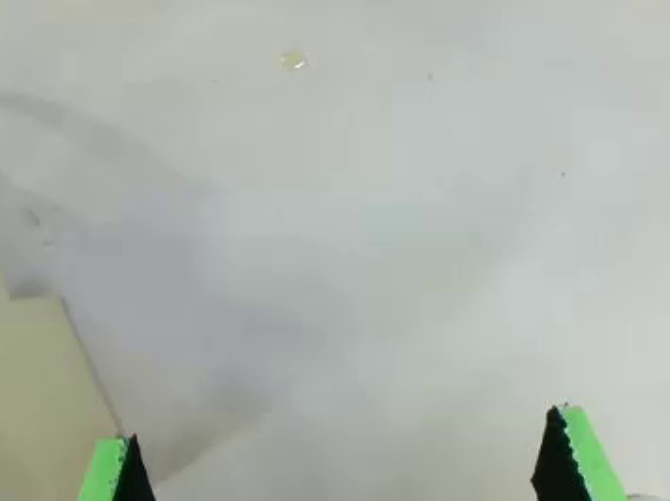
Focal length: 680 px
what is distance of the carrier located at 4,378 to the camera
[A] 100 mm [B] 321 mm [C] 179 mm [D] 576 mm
C
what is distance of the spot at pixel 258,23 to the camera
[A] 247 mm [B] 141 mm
A
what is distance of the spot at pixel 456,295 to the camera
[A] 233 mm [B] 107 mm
A
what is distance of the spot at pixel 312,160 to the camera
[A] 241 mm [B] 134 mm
A
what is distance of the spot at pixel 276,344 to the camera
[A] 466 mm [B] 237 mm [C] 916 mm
B
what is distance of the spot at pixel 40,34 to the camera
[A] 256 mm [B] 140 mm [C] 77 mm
A
